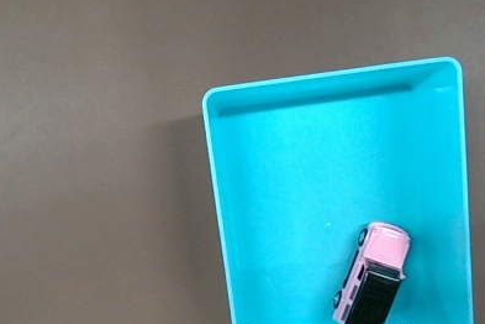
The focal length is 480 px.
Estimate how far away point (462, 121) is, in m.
0.433
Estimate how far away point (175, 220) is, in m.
0.555
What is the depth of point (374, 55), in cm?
52.1
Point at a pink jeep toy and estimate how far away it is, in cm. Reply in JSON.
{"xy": [364, 299], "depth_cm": 50.8}
